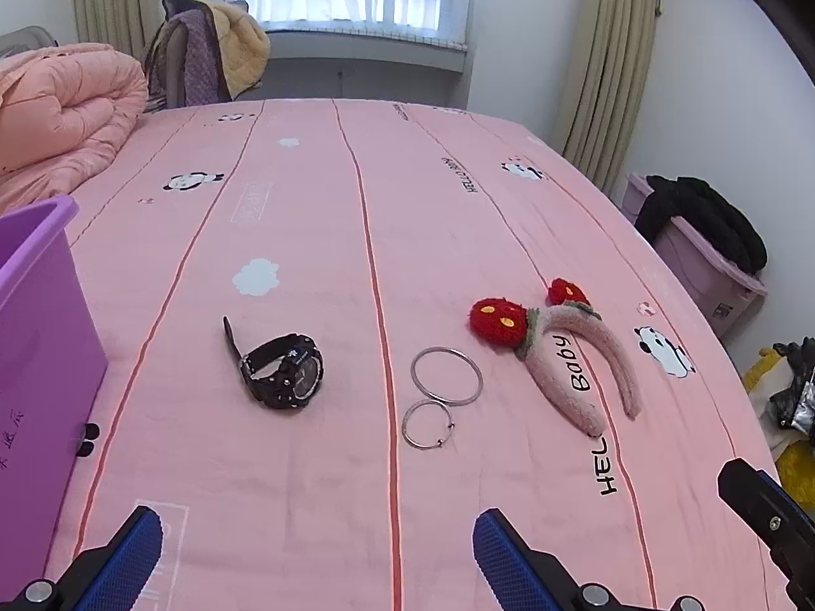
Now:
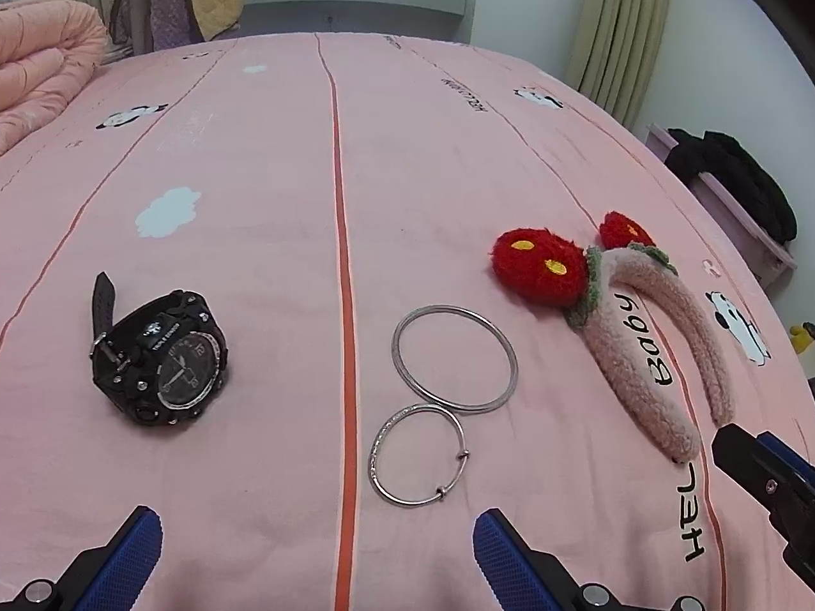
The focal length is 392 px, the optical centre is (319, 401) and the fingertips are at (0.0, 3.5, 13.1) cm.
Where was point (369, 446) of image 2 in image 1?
[401, 420]
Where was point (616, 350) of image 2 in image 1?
[544, 370]
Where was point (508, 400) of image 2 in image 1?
[477, 399]
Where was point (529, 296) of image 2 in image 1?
[491, 340]
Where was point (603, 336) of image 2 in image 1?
[536, 362]
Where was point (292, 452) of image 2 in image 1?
[361, 423]
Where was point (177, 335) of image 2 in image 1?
[306, 357]
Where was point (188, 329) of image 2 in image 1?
[310, 355]
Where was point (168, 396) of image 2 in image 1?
[296, 390]
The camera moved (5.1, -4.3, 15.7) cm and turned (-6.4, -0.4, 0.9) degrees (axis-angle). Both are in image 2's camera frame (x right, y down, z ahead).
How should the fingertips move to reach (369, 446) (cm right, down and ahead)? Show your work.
Match in image 1: (401, 420)
Lens distortion: small
With the camera's turn undone = (401, 420) rotated by (6.4, 0.4, -0.9) degrees = (404, 375)
Parallax in y = 375 - 446 = -71 px
Pixels from centre = 375 - 401 = -26 px
Depth = (focal length · move down - pixels from centre · move ahead) / parallax = (392 · (-4.3) - (-26) · 15.7) / (-71) = (-1685.6 - (-408.2)) / (-71) = -1277.4 / (-71) = 18.0 cm
Right of the camera = (x - centre x) · depth / focal length = (369 - 319) · 18.0 / 392 = 2.3 cm
Down from the camera = (y - centre y) · depth / focal length = (446 - 401) · 18.0 / 392 = 2.1 cm
From the fingertips = (right, down, depth) - fingertips = (2.3, 2.1, 18.0) - (0.0, 3.5, 13.1) = (2.3, -1.4, 4.9) cm
Is that point where the fingertips would close? no
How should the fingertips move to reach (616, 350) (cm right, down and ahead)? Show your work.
Match in image 1: (544, 370)
Lens distortion: too large to triangulate
Depth by eye ≈ 17.9 cm
Right of the camera ≈ 17.4 cm
Down from the camera ≈ -3.0 cm
From the fingertips = (right, down, depth) - fingertips = (17.4, -3.0, 17.9) - (0.0, 3.5, 13.1) = (17.4, -6.5, 4.8) cm
Is that point where the fingertips would close? no
